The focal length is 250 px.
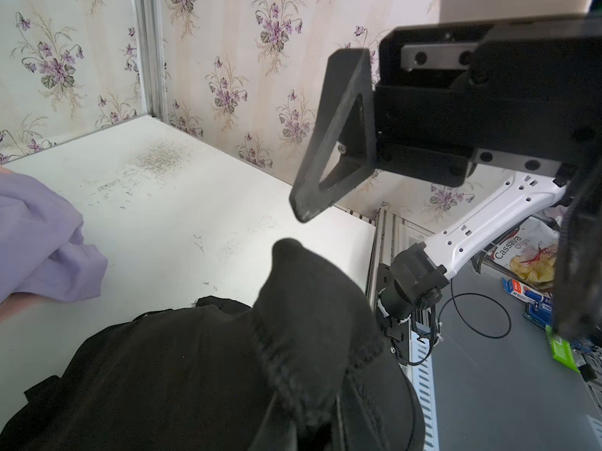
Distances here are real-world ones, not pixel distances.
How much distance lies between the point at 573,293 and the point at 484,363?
0.57m

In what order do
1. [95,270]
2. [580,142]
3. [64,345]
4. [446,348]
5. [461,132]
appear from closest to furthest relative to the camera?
[580,142], [461,132], [64,345], [95,270], [446,348]

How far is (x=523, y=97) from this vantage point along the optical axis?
9.4 cm

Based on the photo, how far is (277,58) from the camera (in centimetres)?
62.4

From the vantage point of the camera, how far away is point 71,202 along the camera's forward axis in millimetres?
476

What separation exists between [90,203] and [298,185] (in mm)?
537

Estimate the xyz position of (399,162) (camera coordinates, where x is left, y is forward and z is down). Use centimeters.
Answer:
(-6.0, 14.9, -3.6)

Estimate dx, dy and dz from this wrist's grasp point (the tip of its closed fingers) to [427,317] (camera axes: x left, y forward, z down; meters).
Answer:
(-0.261, 0.425, 0.132)

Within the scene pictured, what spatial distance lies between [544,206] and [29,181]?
73.7 cm

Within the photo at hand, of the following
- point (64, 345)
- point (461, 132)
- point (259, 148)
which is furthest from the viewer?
point (259, 148)

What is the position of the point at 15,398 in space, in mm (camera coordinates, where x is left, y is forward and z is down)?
(303, 291, 173)

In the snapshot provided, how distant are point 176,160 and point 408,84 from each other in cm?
62.2

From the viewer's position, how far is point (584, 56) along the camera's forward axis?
0.250ft

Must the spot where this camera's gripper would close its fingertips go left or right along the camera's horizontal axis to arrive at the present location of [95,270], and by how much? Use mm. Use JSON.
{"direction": "left", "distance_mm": 286}

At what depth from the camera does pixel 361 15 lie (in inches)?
20.57

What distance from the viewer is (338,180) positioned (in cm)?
13.1

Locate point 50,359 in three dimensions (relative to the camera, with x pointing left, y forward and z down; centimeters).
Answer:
(29.5, 32.1, 14.9)

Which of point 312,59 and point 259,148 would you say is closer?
point 312,59

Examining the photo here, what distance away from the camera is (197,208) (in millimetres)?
548

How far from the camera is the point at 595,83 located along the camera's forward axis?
0.08 metres

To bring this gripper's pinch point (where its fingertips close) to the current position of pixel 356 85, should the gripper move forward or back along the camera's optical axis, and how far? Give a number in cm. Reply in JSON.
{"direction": "forward", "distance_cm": 2.2}

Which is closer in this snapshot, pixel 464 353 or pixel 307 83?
pixel 464 353

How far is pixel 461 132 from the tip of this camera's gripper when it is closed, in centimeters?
12.3

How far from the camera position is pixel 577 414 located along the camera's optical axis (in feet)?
1.50

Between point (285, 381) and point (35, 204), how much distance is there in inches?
18.28

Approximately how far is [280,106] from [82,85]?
17.60 inches

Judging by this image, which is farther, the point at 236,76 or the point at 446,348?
the point at 236,76
